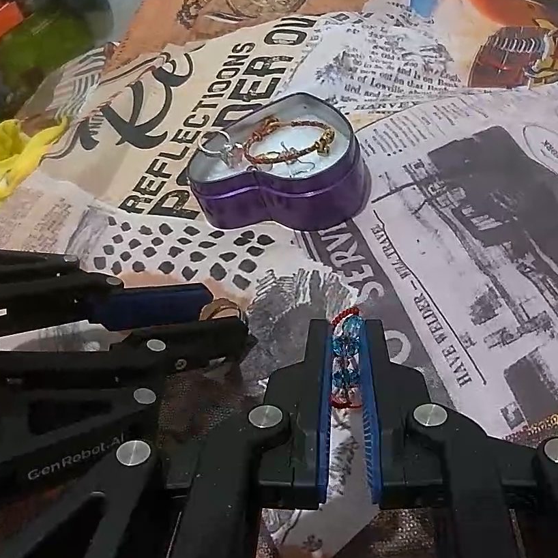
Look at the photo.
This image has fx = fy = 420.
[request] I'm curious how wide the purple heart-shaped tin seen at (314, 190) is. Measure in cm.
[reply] I'd say 9.4 centimetres.
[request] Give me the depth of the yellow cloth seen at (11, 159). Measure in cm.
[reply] It's about 54.0 centimetres away.
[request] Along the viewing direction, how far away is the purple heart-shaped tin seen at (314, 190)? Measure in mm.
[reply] It's about 209 millimetres away.
